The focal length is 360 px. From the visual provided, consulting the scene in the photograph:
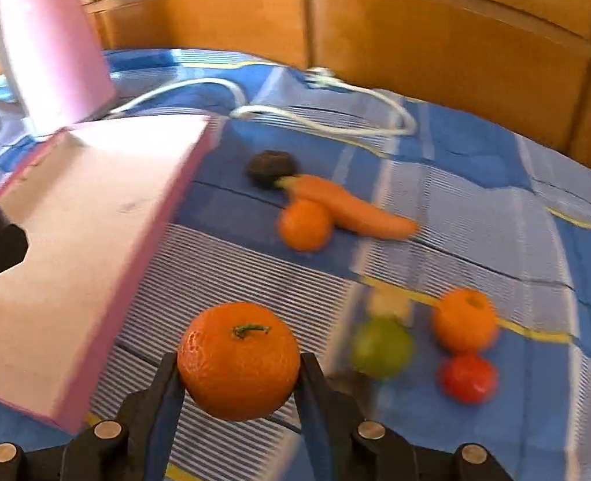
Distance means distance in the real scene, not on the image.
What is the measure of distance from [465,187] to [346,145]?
0.122m

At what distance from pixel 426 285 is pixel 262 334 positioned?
16.2cm

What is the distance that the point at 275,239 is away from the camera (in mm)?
256

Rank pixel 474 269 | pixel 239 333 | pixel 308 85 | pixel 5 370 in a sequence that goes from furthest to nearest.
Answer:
1. pixel 308 85
2. pixel 474 269
3. pixel 5 370
4. pixel 239 333

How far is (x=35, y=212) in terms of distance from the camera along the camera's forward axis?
269 millimetres

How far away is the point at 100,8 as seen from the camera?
0.465 m

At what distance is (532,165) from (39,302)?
1.643 ft

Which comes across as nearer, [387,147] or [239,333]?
[239,333]

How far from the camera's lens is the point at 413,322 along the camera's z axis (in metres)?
0.208

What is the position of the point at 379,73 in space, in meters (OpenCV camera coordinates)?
(0.121, -0.227, 0.440)

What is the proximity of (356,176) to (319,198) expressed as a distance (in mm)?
66

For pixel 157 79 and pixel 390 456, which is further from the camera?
pixel 157 79

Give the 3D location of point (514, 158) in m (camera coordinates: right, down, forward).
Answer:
(0.253, -0.095, 0.344)

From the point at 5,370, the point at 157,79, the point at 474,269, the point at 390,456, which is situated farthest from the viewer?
the point at 157,79

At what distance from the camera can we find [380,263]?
244mm

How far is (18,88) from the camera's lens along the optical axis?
0.317m

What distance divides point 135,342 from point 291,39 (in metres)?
0.439

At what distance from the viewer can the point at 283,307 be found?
214mm

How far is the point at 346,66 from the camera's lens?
0.449 meters

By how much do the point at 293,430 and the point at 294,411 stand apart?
0.011 meters

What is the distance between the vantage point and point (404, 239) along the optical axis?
25.7 cm

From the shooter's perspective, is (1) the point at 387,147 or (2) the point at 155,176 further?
(1) the point at 387,147

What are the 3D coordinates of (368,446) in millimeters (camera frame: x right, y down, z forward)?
(19, 47, 72)
